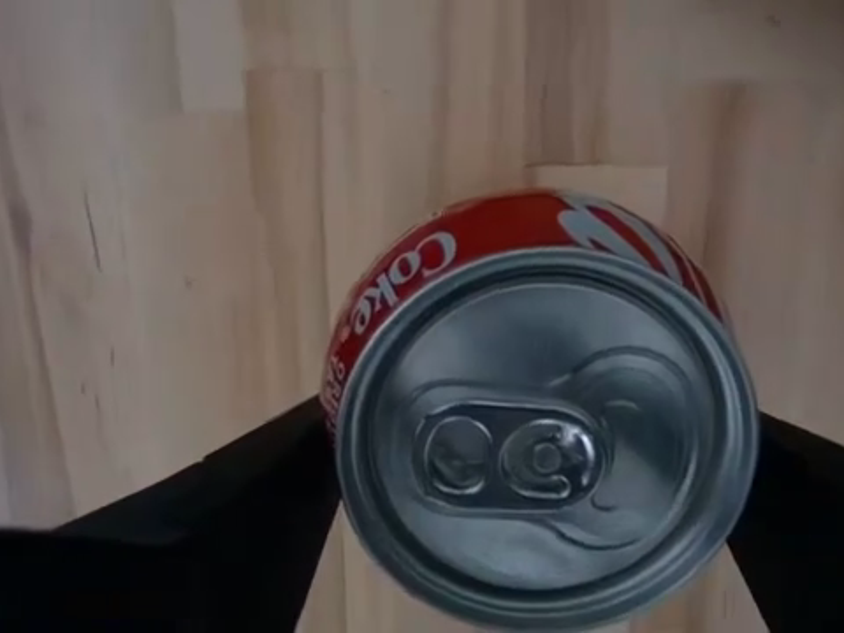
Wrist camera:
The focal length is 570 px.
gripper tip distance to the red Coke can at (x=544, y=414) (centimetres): 3.3
